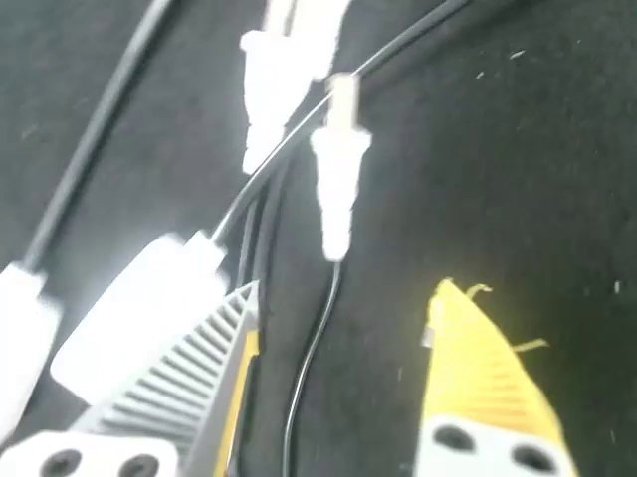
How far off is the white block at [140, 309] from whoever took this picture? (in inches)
5.0 in
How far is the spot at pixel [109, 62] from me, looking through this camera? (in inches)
5.4 in
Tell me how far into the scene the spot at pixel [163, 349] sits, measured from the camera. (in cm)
9.8 cm
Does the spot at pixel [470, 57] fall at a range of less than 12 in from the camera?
yep
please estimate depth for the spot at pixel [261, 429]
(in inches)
6.0 in
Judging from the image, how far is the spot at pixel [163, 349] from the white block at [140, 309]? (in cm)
3.3 cm
